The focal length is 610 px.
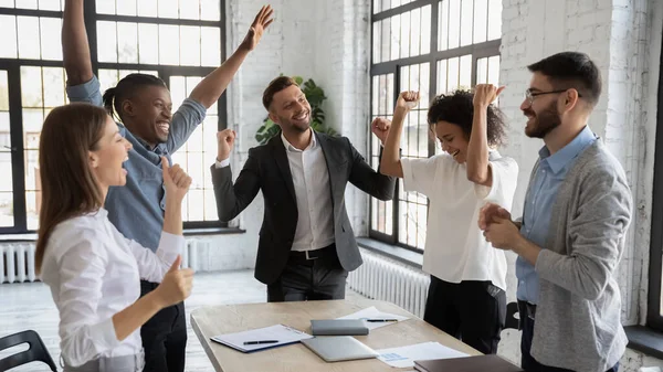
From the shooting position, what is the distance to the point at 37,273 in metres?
1.48

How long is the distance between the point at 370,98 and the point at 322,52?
0.95 metres

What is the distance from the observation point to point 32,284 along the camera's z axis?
21.1 feet

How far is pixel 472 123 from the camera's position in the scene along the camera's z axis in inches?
94.5

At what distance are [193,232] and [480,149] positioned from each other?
526 centimetres

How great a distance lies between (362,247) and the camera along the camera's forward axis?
6.12m

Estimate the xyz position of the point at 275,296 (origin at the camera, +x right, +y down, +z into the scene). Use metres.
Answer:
(-0.26, 0.52, 2.87)

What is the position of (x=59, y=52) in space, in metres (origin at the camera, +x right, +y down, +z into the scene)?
(-3.00, -1.47, 6.69)

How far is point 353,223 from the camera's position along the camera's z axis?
6516mm

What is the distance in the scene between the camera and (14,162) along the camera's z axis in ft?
21.7

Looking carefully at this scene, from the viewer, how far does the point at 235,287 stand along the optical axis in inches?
252

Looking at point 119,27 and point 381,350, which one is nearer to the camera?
point 381,350

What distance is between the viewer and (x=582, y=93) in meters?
1.90

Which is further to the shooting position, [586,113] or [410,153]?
[410,153]

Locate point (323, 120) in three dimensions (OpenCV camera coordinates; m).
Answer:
(-0.09, -0.74, 6.87)

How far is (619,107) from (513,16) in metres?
1.03

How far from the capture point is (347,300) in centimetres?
272

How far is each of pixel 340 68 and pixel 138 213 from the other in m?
4.61

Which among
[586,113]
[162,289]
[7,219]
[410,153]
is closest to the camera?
[162,289]

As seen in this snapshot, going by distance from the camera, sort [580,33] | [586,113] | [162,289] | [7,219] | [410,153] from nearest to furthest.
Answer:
[162,289] → [586,113] → [580,33] → [410,153] → [7,219]

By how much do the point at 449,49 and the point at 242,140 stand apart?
291 centimetres

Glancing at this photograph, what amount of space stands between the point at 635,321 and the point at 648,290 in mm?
203

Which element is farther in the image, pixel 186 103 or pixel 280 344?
pixel 186 103
